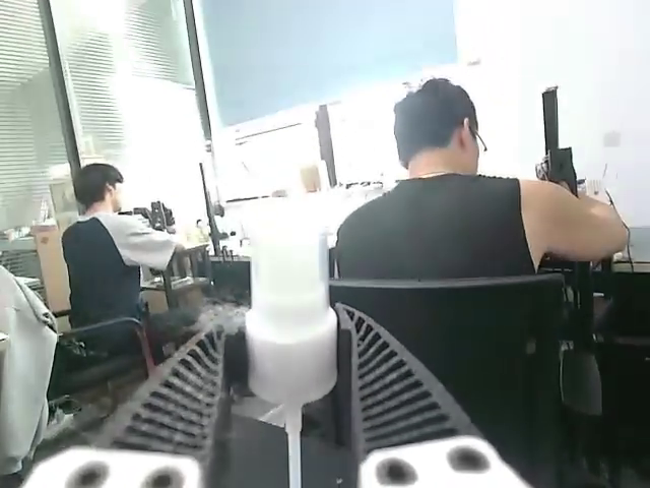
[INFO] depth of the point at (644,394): 1.25 metres
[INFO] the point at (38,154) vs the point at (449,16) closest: the point at (449,16)
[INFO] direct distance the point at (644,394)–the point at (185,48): 3.40 metres
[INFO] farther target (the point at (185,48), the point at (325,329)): the point at (185,48)
